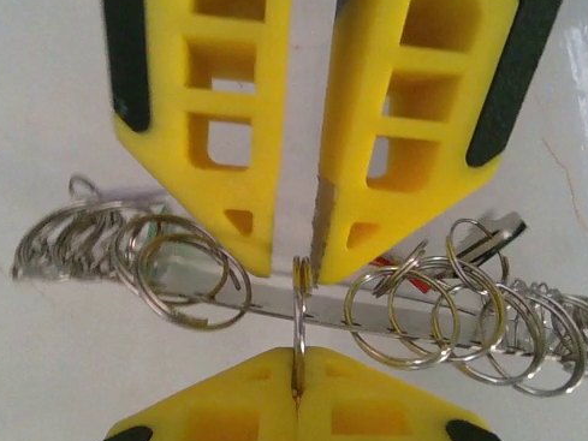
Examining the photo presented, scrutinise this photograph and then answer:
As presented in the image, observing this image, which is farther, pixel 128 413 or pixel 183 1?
pixel 128 413

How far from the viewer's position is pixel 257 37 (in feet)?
0.21

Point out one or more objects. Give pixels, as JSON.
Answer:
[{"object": "small keyring", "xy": [301, 311]}]

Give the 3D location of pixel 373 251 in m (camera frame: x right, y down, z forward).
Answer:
(0.014, 0.005, 0.084)

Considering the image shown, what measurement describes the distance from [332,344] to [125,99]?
0.17 metres

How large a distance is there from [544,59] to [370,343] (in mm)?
150

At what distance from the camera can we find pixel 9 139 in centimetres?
26.5

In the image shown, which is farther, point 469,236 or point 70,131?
point 70,131

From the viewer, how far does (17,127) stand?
26.5 cm

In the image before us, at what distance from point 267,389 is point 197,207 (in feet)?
0.10

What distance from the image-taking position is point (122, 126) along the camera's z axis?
2.79 inches

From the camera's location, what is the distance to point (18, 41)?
270 millimetres

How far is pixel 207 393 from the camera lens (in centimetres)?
7.4

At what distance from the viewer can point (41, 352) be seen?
0.25 meters

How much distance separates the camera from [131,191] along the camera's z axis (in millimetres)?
246

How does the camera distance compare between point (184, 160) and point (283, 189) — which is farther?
point (283, 189)

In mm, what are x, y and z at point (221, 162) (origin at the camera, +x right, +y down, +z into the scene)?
(-36, -29, 236)

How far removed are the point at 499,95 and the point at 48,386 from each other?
25.9 centimetres
